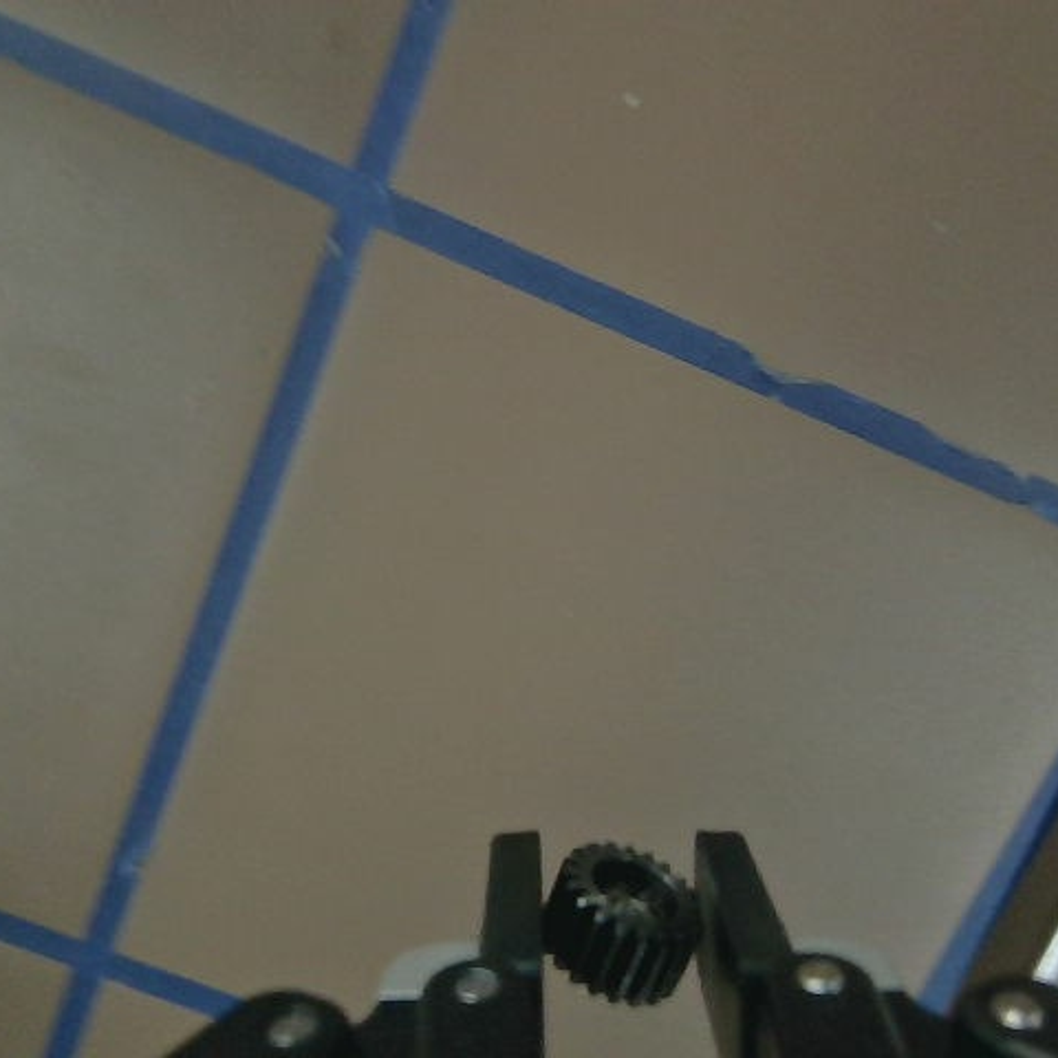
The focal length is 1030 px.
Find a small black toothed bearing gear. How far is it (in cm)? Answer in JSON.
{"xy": [618, 915], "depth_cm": 14.3}
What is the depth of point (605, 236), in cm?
26.5
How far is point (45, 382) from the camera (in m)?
0.27
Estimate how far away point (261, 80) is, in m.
0.26
